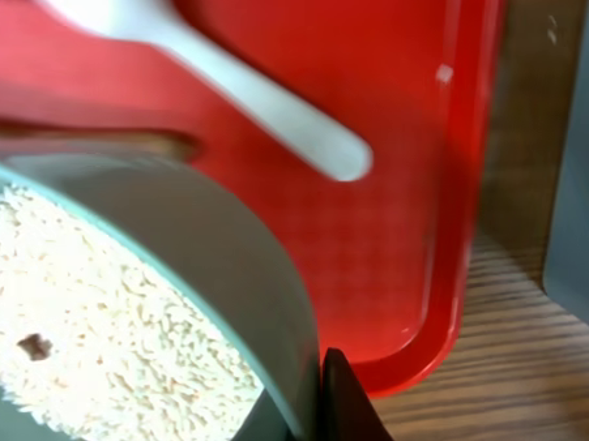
The 3D distance between the spot at pixel (585, 225) and the spot at pixel (436, 341) comes to 96 millimetres.
The camera is separated from the spot at pixel (345, 240) by 220 millimetres.
Relative to the camera, the spot at pixel (436, 341) sits at a depth of 231 millimetres.
By my estimate, the spot at pixel (503, 373) is 255 millimetres from the camera.
In this photo, of the spot at pixel (372, 308) and the spot at pixel (585, 225), the more distant one is the spot at pixel (372, 308).
In camera coordinates, the spot at pixel (402, 46) has a depth of 188 millimetres.
